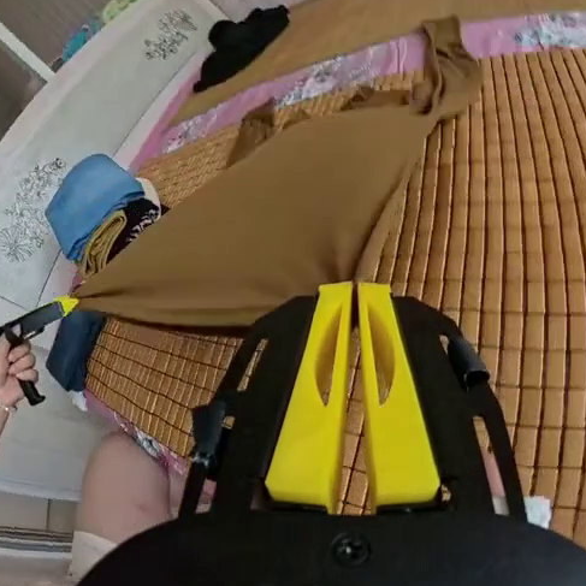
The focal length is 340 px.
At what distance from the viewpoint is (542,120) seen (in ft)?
1.226

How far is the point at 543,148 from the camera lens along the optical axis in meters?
0.355

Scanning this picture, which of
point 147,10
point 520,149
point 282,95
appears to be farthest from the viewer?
point 147,10

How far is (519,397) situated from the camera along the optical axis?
27.3 centimetres

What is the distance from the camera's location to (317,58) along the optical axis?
860 mm

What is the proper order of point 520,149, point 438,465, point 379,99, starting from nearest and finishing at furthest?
point 438,465
point 520,149
point 379,99

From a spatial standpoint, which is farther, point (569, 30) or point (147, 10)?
point (147, 10)

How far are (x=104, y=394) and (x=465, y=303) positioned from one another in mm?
772

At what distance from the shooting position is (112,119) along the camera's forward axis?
48.24 inches

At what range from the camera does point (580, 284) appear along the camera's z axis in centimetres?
27.1

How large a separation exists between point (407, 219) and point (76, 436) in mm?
1612

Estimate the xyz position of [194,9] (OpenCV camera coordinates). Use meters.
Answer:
(-0.587, -1.455, 1.370)

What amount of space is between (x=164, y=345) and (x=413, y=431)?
0.640 meters

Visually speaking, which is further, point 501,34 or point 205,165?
point 205,165

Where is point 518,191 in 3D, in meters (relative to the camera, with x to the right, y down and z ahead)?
(0.285, -0.132, 0.356)

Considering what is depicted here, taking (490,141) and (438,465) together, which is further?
(490,141)

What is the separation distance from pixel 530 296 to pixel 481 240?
0.095m

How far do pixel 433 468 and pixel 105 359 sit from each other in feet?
2.886

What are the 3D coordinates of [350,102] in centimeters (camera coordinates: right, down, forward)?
(11.1, -40.7, 64.6)

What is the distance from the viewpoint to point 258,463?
0.213 feet

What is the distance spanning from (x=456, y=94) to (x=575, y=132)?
0.752 ft

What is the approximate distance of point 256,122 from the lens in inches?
33.19

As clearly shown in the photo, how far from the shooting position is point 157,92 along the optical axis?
133.4 cm
